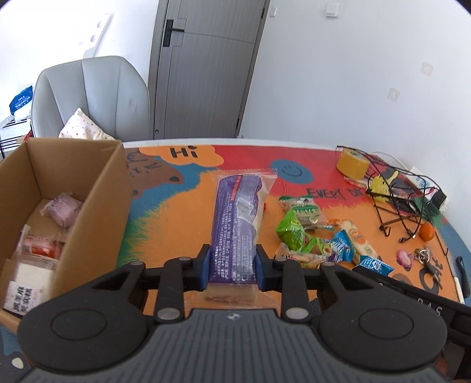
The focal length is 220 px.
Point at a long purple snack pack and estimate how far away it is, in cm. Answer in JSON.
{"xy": [237, 218], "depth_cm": 14.9}
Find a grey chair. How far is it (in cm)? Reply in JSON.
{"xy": [91, 97], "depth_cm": 60.4}
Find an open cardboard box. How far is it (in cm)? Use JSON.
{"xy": [97, 206], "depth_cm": 14.4}
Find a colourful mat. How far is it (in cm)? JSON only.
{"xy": [182, 191], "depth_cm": 31.2}
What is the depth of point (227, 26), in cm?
132.0
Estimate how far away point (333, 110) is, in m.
0.933
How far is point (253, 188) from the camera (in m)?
0.171
